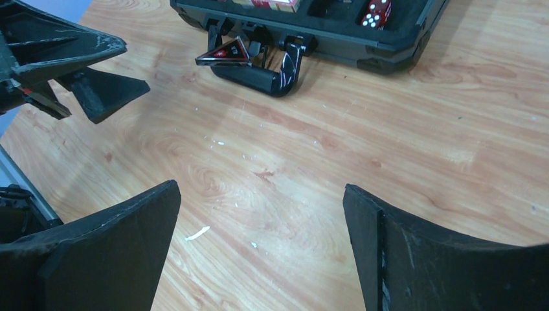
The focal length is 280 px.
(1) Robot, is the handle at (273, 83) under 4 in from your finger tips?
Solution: No
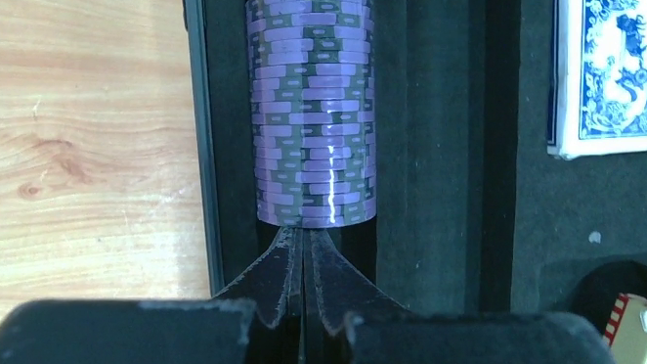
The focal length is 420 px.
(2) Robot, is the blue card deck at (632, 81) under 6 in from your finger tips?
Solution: Yes
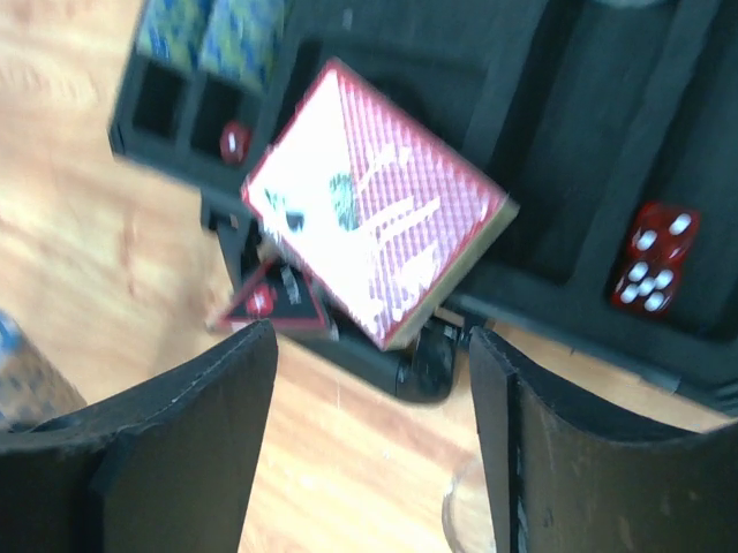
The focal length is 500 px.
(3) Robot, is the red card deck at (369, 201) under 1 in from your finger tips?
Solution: No
